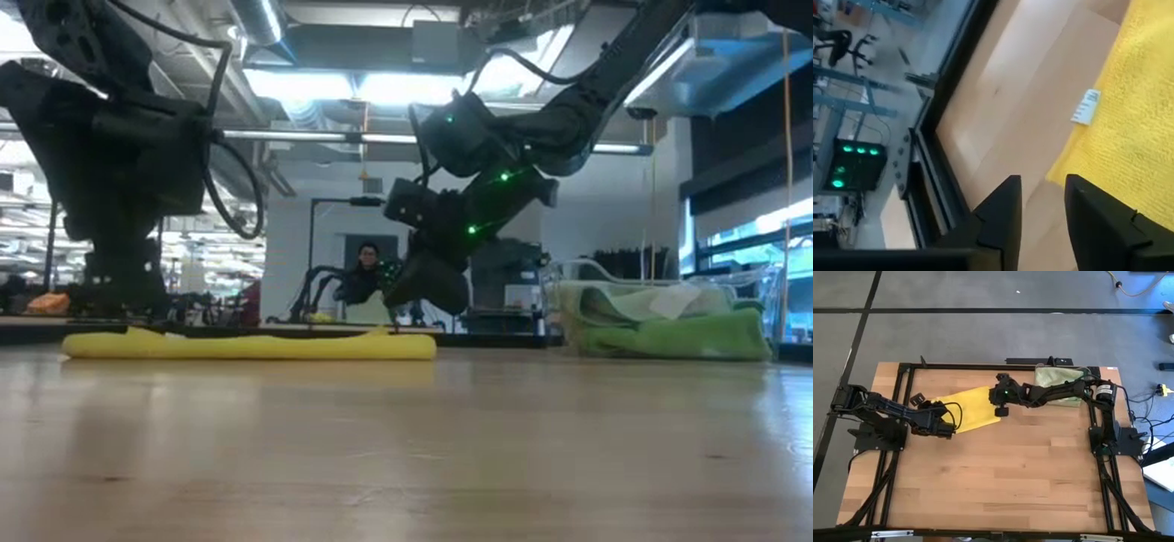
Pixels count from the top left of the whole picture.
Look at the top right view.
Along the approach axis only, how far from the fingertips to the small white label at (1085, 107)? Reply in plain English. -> Measured along the approach axis, the fingertips are short of the small white label at (1085, 107) by 7.0 cm.
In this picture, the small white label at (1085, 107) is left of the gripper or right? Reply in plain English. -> Relative to the end effector, the small white label at (1085, 107) falls on the right.
